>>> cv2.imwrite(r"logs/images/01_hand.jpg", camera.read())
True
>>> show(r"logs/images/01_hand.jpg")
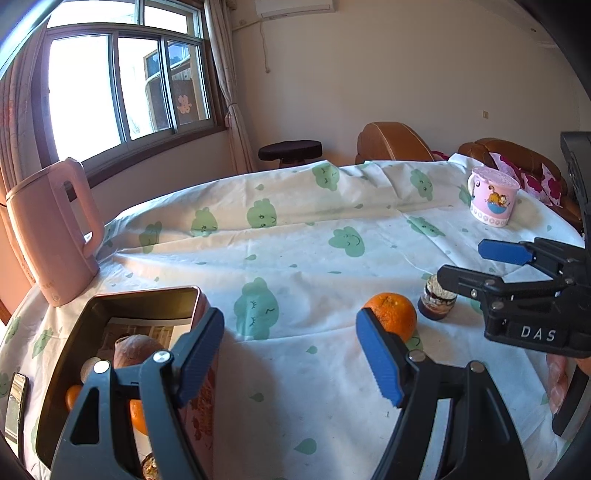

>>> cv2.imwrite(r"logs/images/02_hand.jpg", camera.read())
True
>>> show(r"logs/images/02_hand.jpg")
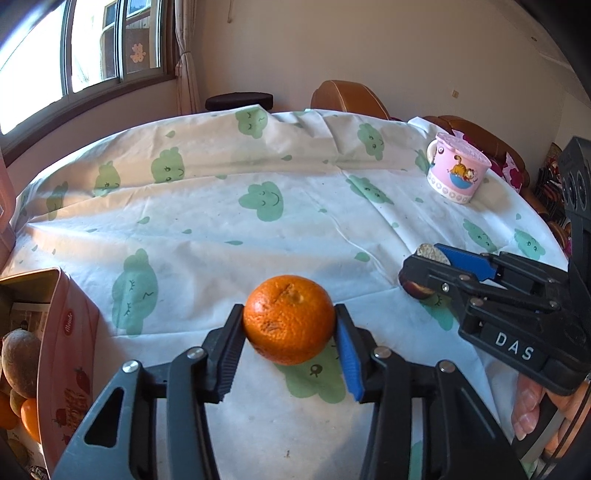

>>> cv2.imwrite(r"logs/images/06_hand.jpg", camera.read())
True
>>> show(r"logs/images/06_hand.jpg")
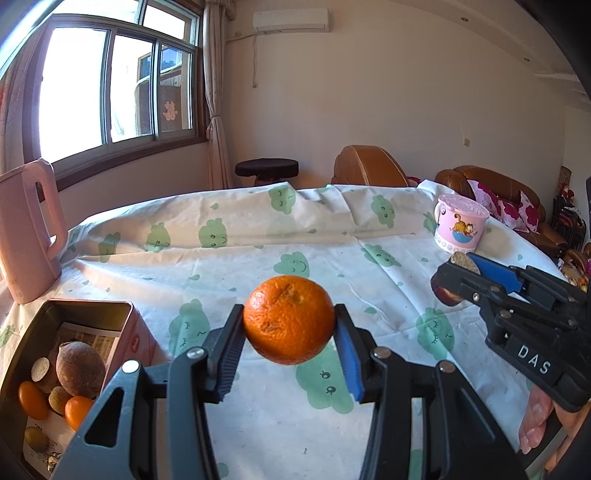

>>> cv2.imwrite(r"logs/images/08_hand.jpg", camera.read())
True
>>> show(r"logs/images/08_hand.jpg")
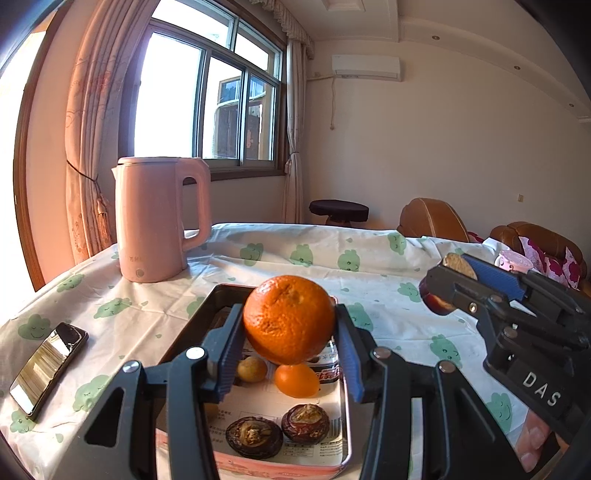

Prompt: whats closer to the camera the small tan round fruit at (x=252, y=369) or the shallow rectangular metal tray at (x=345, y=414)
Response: shallow rectangular metal tray

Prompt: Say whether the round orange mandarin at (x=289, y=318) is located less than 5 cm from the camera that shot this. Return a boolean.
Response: False

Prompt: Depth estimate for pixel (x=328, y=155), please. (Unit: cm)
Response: 240.8

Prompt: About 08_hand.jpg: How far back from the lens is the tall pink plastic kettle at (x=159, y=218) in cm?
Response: 32.7

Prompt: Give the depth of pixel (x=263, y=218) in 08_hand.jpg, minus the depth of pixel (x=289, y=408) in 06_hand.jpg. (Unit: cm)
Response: 199.8

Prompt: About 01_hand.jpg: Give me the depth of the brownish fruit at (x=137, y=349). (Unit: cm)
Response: 11.6

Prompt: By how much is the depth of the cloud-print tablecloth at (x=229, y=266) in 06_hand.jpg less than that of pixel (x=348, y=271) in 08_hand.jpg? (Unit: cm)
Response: 12.2

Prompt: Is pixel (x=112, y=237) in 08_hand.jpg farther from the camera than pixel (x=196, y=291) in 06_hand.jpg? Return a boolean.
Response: True

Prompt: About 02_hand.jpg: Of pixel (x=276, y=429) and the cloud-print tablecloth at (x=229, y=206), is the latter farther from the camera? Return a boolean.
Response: True

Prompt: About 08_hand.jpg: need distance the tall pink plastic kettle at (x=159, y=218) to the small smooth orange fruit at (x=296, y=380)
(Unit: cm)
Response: 31.8

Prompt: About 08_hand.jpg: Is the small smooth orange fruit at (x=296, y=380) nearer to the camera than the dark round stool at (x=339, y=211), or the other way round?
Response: small smooth orange fruit

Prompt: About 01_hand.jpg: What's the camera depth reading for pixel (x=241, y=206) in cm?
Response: 33.2

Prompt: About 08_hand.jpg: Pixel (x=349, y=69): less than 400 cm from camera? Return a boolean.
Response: True

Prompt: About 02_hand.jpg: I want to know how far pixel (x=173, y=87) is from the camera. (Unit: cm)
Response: 143.6

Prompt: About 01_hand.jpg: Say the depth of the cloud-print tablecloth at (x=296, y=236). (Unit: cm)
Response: 30.2

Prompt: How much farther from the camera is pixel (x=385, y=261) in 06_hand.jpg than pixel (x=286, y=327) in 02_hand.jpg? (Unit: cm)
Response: 19.7

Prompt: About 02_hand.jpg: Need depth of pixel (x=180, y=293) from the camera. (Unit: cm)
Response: 13.9

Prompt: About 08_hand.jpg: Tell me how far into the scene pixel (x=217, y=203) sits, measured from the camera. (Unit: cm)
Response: 150.8

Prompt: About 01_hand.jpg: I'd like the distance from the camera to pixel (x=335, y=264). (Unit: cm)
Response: 24.8

